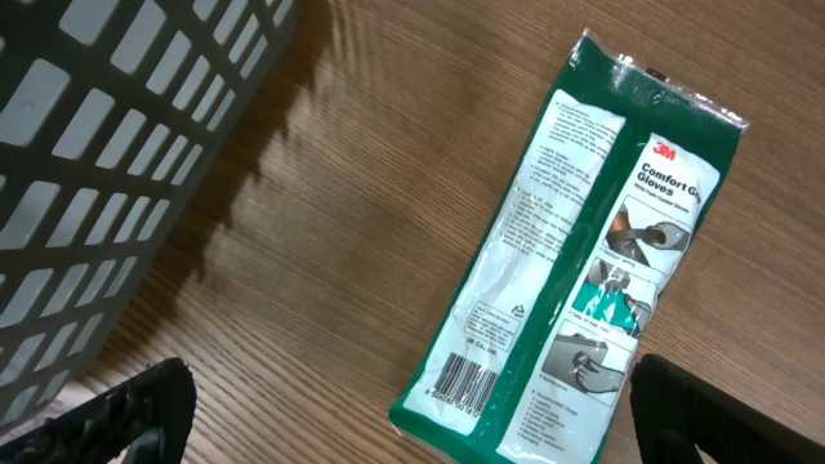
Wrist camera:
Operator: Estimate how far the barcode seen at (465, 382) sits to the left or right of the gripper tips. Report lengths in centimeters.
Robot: Measured left/right from the fingertips, the barcode seen at (465, 382) sits 3.3 cm to the right.
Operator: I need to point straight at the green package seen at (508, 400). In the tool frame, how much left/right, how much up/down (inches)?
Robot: In the gripper frame, pointing the fingers straight at the green package seen at (508, 400) calls for a shift of 2.4 in to the right and 5.7 in down.
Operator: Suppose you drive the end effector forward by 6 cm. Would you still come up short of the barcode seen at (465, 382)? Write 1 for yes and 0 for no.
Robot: 1
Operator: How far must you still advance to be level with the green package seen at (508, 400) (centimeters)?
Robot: Moving straight along its axis, the tool tip reaches the level of the green package seen at (508, 400) after 12.4 cm.
